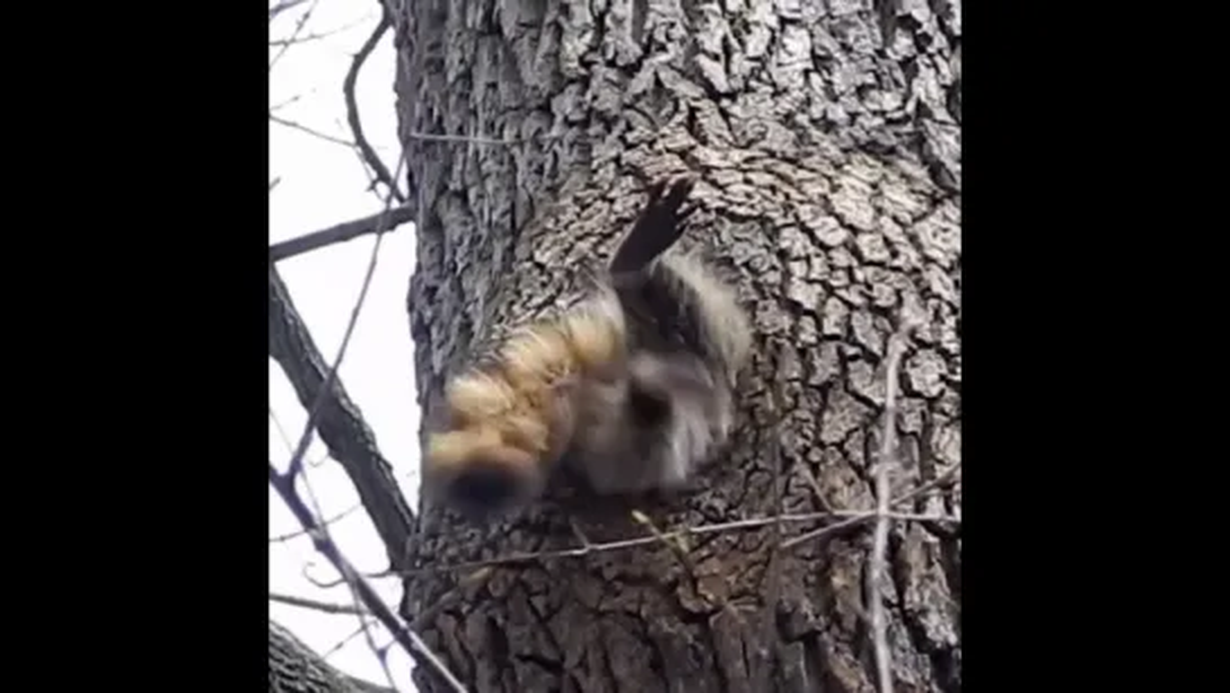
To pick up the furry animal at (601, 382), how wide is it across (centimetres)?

20 cm.

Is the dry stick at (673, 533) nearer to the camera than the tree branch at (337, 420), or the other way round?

The dry stick.

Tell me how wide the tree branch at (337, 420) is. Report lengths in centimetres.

5 cm.

